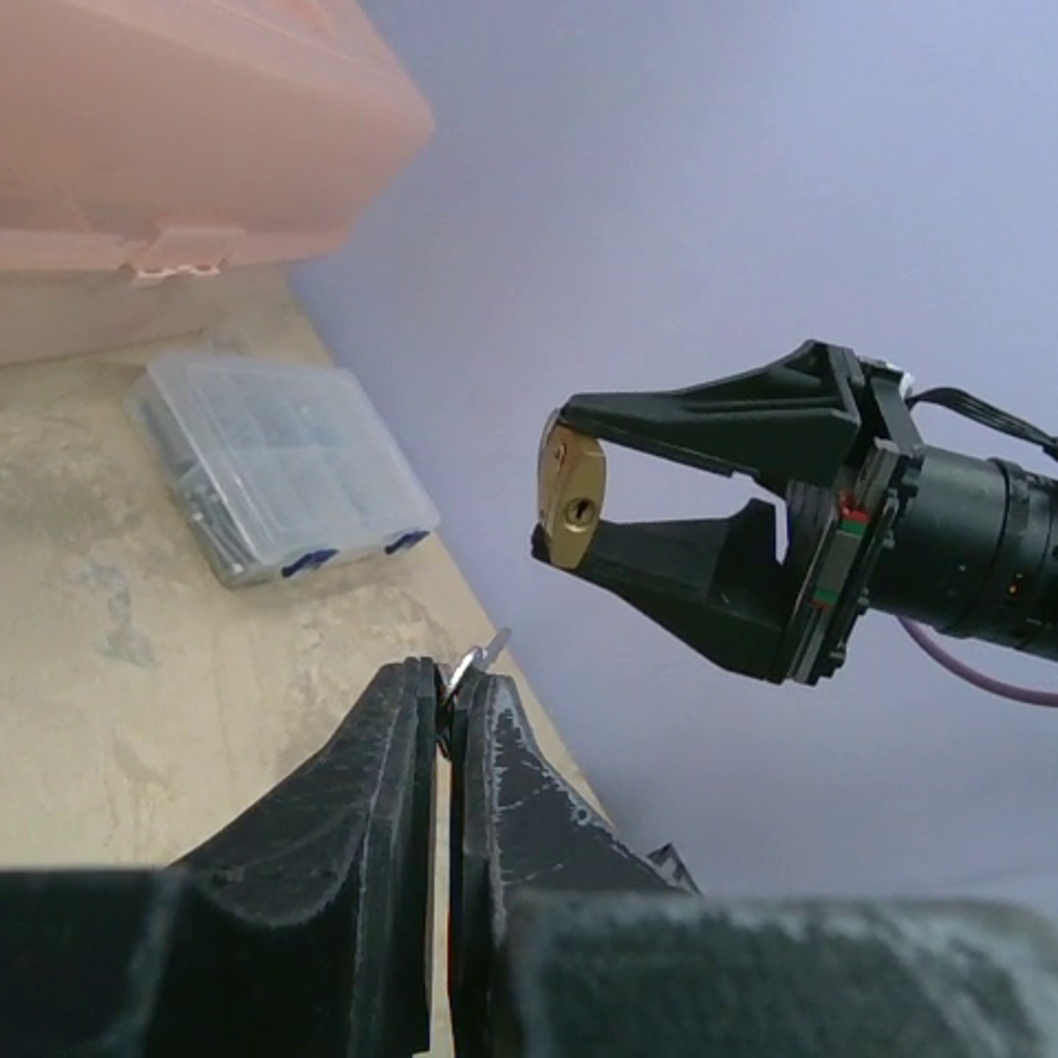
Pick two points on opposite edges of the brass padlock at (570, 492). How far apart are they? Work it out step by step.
True size: about 4.2 cm
Endpoints: (566, 569), (574, 429)
Size in the image = sqrt((574 - 566)^2 + (569 - 429)^2) = 140 px
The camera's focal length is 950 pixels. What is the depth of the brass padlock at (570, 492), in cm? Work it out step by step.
Depth = focal length * true size / size in the image = 950 * 4.2 / 140 = 28.5 cm
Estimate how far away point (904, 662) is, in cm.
68.0
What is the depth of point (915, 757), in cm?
68.4
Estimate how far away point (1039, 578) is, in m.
0.281
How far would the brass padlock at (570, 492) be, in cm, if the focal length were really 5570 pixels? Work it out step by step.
Depth = focal length * true size / size in the image = 5570 * 4.2 / 140 = 167.1 cm
